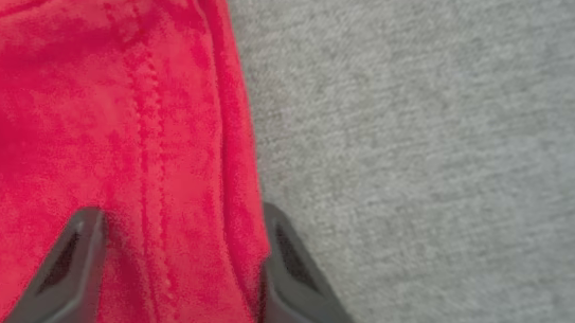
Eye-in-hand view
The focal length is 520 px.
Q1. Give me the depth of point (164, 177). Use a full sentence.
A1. Along the camera's viewing axis, point (164, 177) is 10 centimeters out.

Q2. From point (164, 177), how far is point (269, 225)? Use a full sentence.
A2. The straight-line distance between point (164, 177) and point (269, 225) is 2 centimeters.

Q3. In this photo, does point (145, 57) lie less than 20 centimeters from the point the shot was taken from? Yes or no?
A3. Yes

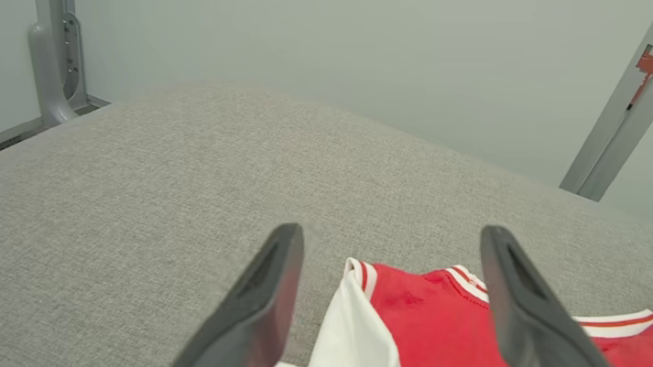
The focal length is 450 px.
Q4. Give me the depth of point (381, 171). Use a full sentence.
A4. Along the camera's viewing axis, point (381, 171) is 38 centimeters out.

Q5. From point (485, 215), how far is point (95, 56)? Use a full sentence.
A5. The straight-line distance between point (485, 215) and point (95, 56) is 88 centimeters.

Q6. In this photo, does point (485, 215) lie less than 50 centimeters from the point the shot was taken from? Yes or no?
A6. Yes

